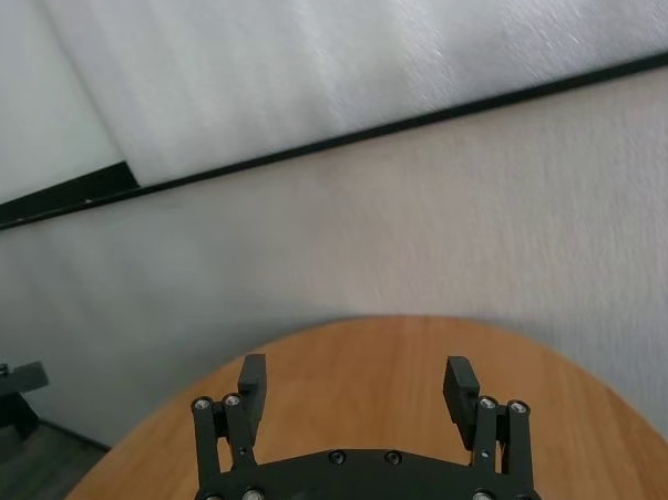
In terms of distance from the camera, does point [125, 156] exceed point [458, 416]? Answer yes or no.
yes

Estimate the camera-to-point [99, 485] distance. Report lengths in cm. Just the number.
48.3

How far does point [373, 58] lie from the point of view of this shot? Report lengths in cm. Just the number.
39.5

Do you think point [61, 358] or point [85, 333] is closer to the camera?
point [85, 333]

